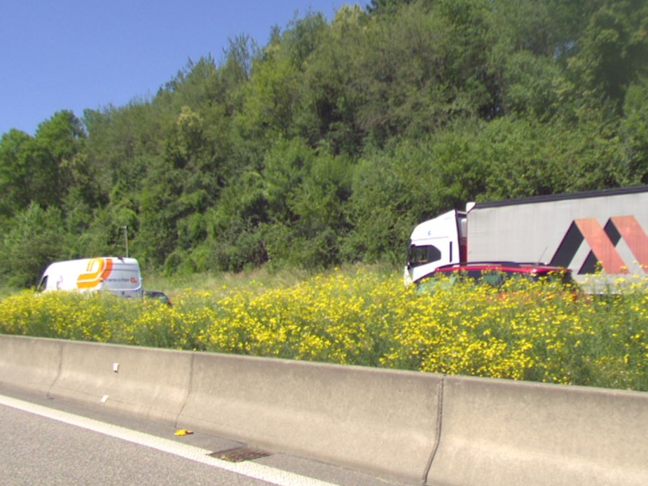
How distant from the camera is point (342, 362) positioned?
6555 mm

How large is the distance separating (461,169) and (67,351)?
28.4 meters

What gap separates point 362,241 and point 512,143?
35.2ft

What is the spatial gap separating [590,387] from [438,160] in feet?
106

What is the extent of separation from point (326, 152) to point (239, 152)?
9.77m

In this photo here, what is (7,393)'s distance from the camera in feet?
35.1

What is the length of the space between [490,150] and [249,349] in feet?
94.7

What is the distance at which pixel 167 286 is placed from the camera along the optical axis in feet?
84.6

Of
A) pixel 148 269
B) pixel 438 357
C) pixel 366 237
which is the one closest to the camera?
pixel 438 357

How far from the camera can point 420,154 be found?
40469 millimetres

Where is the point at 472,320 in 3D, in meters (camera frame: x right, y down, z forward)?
(1.32, 0.67, 6.16)

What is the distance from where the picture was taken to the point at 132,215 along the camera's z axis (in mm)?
72832

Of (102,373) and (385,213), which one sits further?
(385,213)

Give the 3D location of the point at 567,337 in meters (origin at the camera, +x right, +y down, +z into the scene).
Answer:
(1.86, 0.70, 5.28)

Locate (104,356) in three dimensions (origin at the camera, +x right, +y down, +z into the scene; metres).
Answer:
(-2.96, 1.48, 9.36)

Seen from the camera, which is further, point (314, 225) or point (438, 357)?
point (314, 225)

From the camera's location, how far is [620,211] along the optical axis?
19.5 metres

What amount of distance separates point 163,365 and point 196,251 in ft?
175

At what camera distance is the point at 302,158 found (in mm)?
48864

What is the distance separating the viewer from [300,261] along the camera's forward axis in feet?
143

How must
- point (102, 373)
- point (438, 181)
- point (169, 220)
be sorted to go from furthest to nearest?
point (169, 220) → point (438, 181) → point (102, 373)

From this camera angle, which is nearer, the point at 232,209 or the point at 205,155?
the point at 232,209

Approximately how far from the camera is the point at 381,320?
677cm
